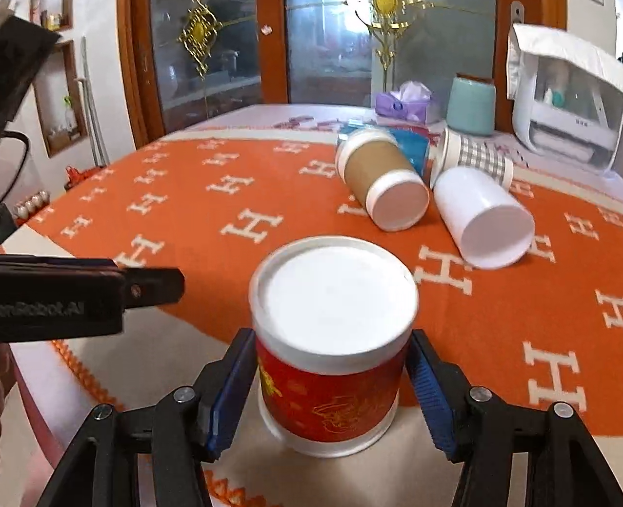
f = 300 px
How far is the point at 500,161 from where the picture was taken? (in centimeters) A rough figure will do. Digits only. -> 28
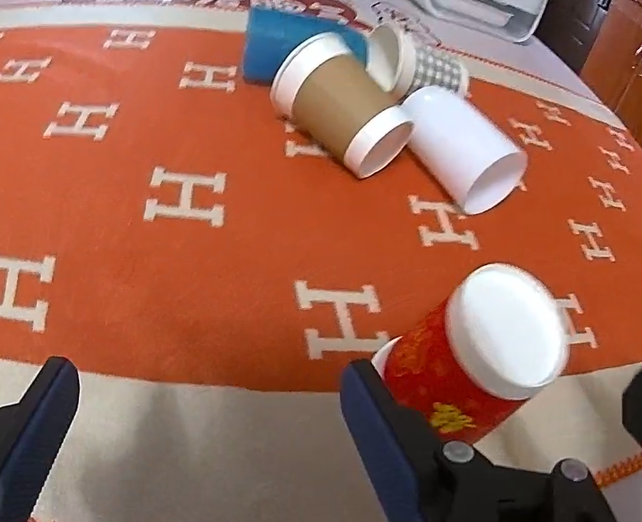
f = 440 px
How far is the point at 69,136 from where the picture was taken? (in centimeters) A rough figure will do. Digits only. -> 27
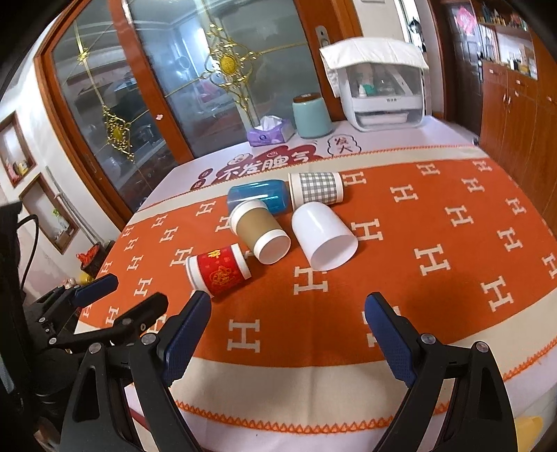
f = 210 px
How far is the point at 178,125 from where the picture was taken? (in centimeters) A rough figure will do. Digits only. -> 78
